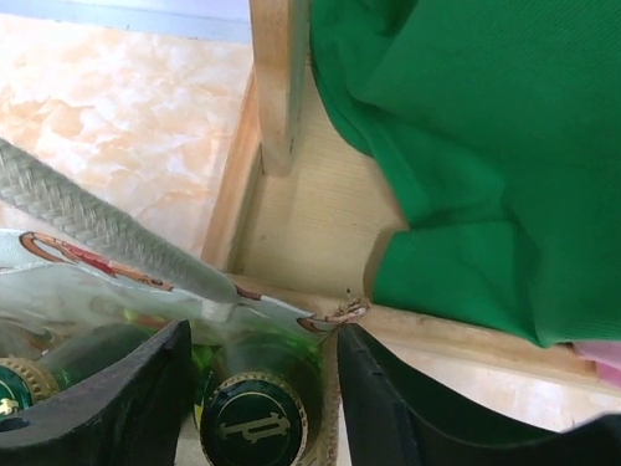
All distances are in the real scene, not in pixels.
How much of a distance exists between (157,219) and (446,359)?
21.0cm

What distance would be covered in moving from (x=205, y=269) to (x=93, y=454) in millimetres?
71

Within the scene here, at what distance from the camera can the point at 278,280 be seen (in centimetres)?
31.3

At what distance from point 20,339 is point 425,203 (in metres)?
0.237

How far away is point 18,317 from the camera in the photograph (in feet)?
0.750

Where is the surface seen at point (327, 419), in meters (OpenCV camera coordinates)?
(0.006, 0.062, 0.159)

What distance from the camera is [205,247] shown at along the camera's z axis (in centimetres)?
26.6

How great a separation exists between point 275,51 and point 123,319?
6.17 inches

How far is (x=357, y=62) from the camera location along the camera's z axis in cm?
31.0

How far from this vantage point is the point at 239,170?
0.280 m

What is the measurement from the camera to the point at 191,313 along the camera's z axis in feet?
0.709

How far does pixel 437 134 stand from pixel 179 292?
0.196 m

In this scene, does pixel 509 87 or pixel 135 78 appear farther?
pixel 135 78

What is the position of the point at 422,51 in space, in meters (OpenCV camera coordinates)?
(0.050, -0.081, 0.226)

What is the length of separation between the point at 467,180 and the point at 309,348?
174mm

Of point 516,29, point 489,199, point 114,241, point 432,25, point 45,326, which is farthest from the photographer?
point 489,199

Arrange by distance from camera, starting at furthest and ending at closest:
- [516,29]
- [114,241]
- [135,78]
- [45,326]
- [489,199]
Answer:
[135,78], [489,199], [45,326], [516,29], [114,241]

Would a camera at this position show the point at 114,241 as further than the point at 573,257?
No

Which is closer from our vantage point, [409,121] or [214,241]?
[214,241]

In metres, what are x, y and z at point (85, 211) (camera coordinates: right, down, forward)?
(-0.043, -0.004, 0.089)

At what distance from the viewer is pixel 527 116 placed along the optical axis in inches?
8.84

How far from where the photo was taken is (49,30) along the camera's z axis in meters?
0.358

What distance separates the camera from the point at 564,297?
216mm
